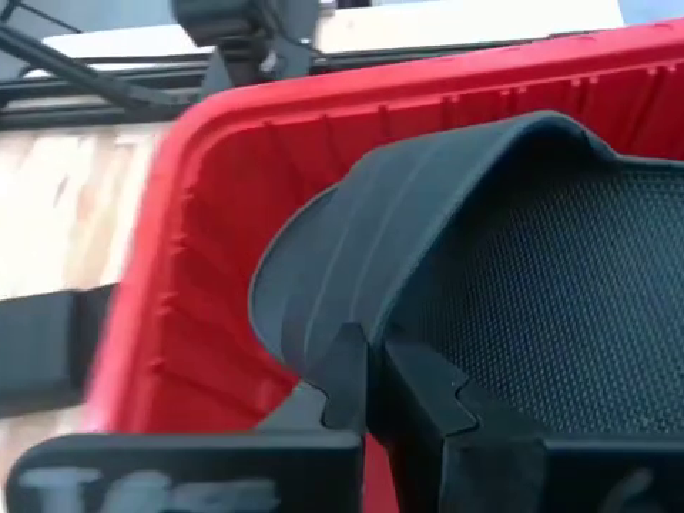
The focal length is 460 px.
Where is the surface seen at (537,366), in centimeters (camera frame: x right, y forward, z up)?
(5.2, 12.5, -3.0)

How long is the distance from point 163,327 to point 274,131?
120 mm

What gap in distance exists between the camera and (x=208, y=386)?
238mm

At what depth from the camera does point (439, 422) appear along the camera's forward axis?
6.3cm

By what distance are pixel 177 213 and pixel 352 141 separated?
0.335 ft

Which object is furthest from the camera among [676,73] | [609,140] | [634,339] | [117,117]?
[117,117]

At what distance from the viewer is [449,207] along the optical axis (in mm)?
104

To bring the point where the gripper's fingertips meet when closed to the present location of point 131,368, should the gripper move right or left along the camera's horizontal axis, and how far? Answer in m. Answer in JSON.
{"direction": "left", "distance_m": 0.096}

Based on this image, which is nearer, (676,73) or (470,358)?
(470,358)

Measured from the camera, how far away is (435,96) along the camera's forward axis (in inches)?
9.32

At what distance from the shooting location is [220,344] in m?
0.26

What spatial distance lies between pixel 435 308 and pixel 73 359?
0.35m

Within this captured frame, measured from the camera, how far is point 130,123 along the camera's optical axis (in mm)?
558

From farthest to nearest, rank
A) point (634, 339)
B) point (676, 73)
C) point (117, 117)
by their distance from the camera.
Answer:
point (117, 117)
point (676, 73)
point (634, 339)

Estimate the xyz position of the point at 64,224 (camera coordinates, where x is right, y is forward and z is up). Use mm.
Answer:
(-306, 496, 35)

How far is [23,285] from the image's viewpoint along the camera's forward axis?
464mm

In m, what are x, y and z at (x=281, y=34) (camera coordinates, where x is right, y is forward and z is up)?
(-0.064, 0.480, 0.232)

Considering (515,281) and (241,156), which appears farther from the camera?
(241,156)

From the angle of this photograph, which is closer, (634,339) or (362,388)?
(362,388)

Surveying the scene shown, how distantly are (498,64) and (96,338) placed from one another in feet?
1.20

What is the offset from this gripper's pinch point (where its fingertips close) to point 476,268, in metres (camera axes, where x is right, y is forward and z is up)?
(0.033, 0.029, 0.016)

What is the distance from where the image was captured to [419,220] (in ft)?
0.36

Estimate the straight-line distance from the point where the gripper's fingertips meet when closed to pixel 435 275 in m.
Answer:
0.04

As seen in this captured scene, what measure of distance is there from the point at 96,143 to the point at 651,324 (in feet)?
1.95

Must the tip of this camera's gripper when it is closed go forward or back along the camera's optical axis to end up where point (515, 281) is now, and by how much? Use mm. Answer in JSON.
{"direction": "forward", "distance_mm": 25}

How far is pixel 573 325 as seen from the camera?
0.417 feet

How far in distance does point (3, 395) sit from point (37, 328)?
0.06 m
